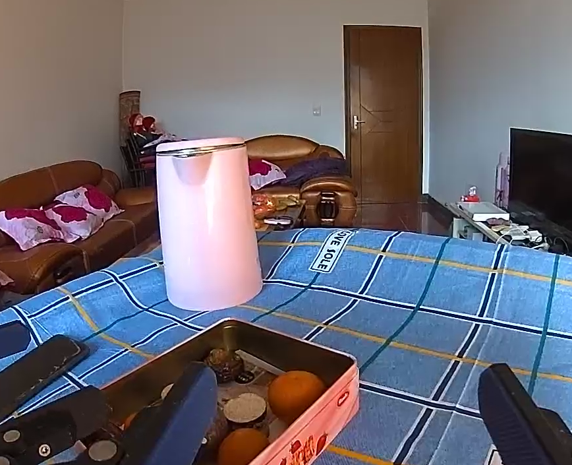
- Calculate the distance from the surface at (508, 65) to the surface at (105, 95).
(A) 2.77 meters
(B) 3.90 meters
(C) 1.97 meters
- B
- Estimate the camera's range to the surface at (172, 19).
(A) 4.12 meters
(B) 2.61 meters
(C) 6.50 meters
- A
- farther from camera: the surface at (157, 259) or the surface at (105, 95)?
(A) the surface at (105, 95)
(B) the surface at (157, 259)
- A
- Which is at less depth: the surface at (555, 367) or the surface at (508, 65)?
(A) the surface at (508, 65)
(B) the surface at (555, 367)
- B
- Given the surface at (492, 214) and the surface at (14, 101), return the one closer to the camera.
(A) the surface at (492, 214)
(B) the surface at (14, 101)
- A
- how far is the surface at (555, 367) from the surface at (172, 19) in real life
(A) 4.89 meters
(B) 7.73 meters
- A
